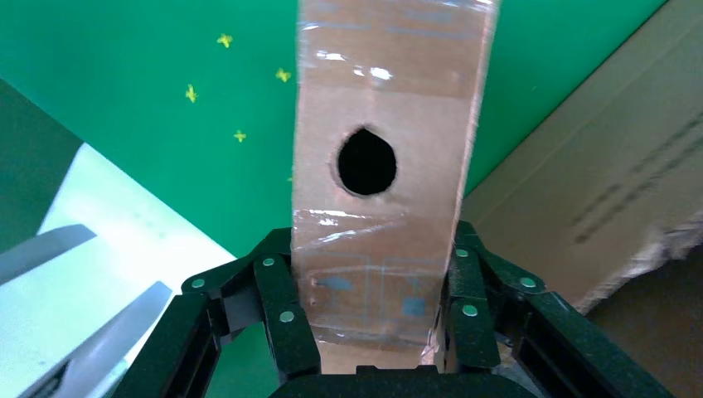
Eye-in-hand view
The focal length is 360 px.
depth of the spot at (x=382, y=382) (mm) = 72
